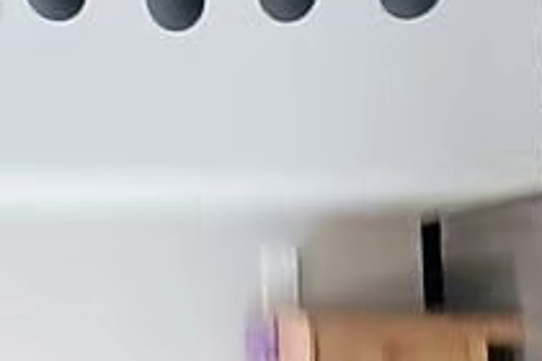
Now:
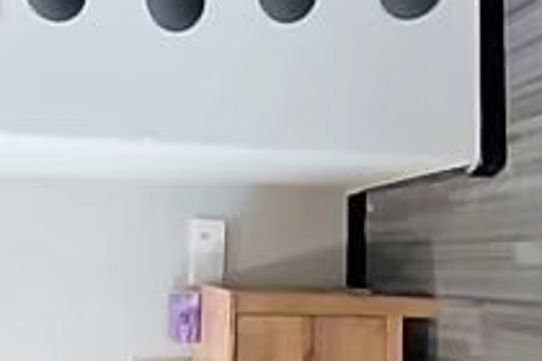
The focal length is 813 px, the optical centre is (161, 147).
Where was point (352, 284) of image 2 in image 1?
[431, 310]
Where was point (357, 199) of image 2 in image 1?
[431, 228]
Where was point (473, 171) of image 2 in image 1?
out of view
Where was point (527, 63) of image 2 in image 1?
out of view
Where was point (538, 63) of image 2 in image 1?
out of view
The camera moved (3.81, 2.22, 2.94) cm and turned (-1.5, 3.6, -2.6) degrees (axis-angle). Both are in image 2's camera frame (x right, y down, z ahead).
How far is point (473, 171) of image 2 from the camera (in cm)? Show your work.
Match in image 1: out of view, so can't triangulate
Depth by eye ~ 134.6 cm
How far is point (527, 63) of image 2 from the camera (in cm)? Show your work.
Match in image 1: out of view, so can't triangulate
Depth by eye ~ 123.5 cm
